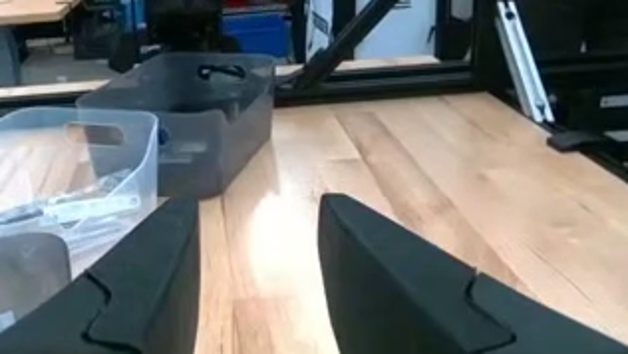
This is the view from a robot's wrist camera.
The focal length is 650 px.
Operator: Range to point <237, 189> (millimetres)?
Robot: Roughly 561 millimetres from the viewpoint.
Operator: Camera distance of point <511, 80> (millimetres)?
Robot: Point <511, 80> sits about 790 millimetres away.
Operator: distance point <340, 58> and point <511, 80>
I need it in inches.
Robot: approx 7.9 inches
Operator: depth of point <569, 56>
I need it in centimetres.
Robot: Its depth is about 84.7 centimetres.
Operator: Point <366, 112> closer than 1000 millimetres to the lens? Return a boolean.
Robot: true
